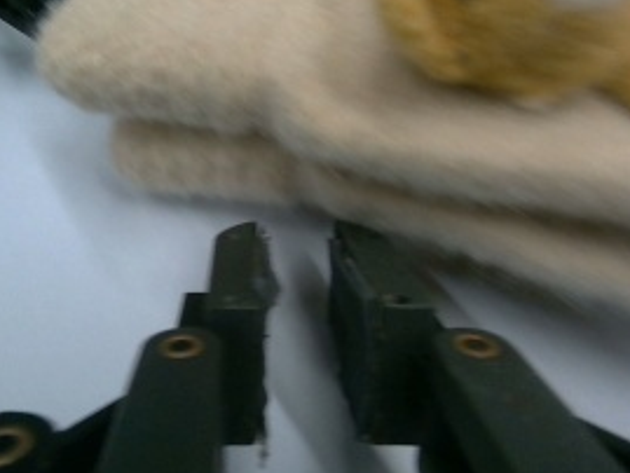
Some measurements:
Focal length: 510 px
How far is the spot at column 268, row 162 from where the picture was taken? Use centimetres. 10.9 cm
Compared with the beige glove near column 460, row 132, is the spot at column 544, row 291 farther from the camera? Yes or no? yes
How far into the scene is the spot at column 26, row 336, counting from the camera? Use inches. 4.6 in
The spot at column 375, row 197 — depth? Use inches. 3.8 in
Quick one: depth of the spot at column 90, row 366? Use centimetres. 10.6 cm
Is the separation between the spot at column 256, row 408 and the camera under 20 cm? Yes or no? yes
